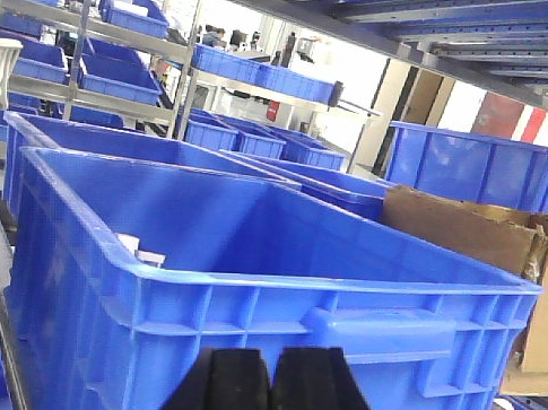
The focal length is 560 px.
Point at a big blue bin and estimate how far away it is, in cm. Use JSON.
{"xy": [139, 315], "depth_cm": 26.0}
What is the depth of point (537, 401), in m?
0.708
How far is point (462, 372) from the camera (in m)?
0.402
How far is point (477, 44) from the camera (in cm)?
105.9
